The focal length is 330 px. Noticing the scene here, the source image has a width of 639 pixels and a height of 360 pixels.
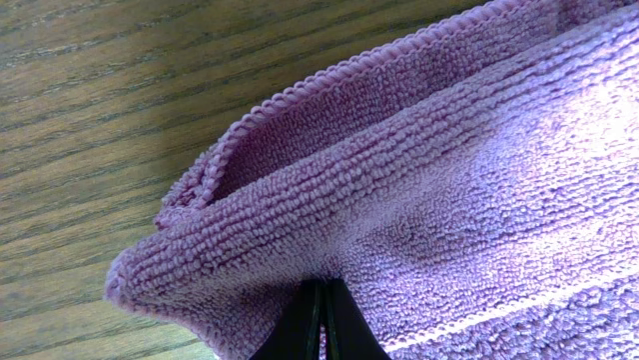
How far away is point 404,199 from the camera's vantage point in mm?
76

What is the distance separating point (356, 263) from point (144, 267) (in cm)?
5.0

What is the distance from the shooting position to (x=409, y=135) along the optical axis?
0.066 m

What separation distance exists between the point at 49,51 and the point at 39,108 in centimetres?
1.4

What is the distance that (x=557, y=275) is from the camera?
0.283 feet

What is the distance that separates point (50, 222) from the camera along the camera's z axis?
0.088 m

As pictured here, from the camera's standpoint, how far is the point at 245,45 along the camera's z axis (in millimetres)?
79

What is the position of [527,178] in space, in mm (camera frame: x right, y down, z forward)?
(50, -1, 78)

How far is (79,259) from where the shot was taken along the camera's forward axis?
0.091 meters

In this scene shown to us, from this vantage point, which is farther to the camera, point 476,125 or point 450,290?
point 450,290

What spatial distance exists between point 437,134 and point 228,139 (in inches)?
1.83

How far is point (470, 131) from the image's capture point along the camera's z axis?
0.067 metres

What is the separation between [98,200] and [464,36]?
0.101m

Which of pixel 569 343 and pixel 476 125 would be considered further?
pixel 569 343

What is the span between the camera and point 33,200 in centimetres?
8.6

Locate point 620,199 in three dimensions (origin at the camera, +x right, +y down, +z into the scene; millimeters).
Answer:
(75, 5, 81)

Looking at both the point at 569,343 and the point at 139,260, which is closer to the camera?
the point at 139,260

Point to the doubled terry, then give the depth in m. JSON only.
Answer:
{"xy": [438, 190], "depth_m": 0.078}
